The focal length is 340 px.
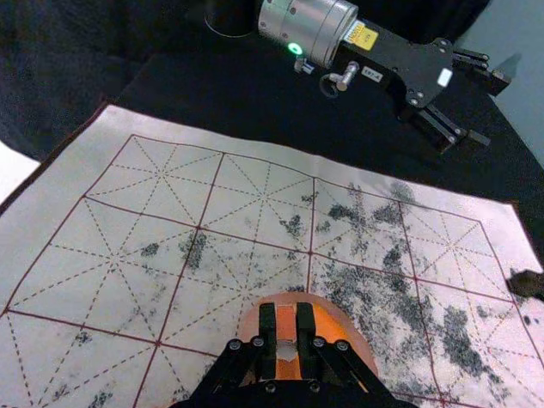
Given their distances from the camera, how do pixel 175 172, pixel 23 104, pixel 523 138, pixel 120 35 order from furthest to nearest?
1. pixel 23 104
2. pixel 120 35
3. pixel 523 138
4. pixel 175 172

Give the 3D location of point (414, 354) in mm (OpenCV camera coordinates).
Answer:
(107, 113, 254)

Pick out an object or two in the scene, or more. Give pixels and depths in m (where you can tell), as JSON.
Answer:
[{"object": "orange ink dish", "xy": [348, 331], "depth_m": 0.236}, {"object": "small block", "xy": [286, 349]}]

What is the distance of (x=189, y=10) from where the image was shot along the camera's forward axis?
0.606m

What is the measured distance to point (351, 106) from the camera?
1.611 ft

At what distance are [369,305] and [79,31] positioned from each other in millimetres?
793

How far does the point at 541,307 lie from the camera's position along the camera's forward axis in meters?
0.312

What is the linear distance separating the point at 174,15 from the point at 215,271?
62.9 centimetres

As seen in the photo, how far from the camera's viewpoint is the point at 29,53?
743 millimetres

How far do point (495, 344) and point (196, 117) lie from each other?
0.365 meters

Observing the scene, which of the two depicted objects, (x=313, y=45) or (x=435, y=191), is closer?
(x=313, y=45)

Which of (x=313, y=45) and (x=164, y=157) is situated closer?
(x=313, y=45)

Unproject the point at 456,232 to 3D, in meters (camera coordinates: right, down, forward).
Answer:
(0.196, 0.030, 0.358)

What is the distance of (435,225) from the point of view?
35.7 centimetres

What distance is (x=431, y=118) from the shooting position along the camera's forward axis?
0.893 ft

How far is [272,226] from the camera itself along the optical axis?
30.7 centimetres

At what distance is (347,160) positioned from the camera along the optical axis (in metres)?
0.400

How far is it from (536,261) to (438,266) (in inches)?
4.90
